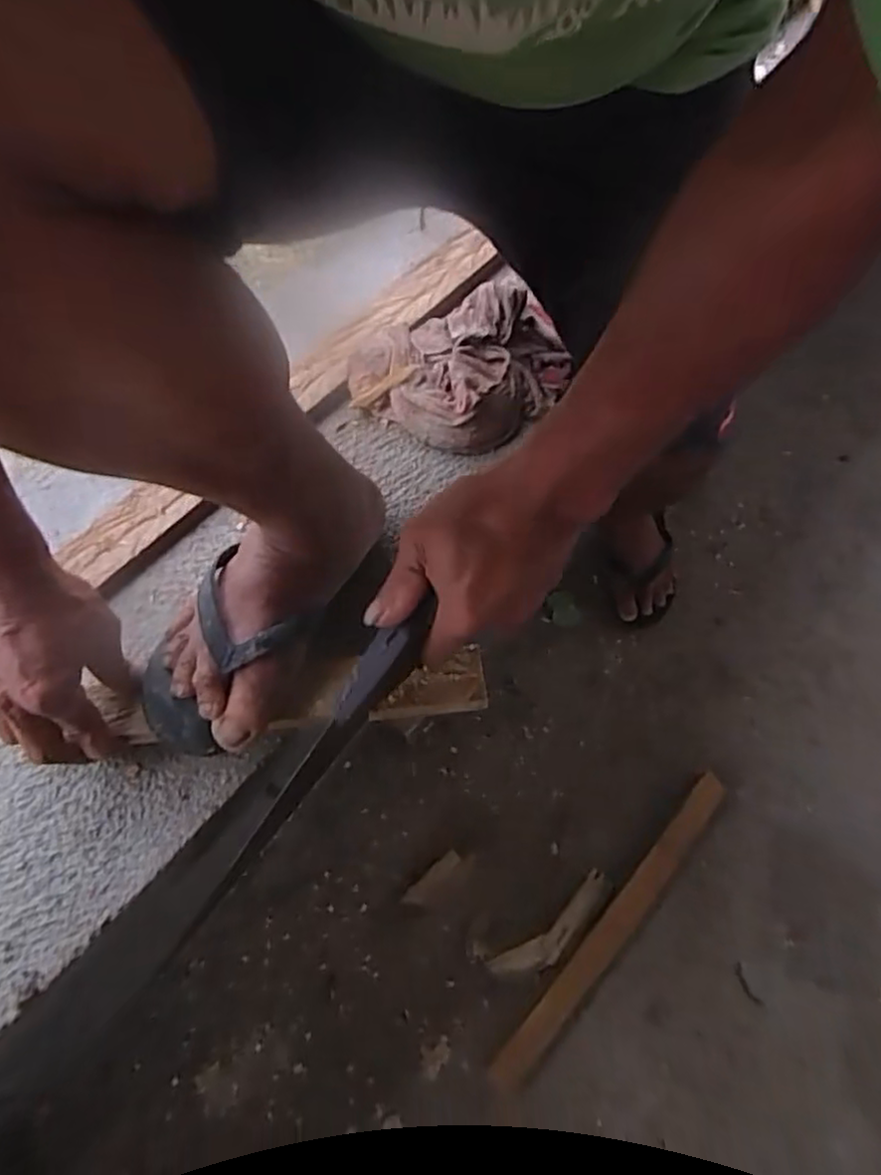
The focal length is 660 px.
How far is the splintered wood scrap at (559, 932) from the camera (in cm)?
81.7
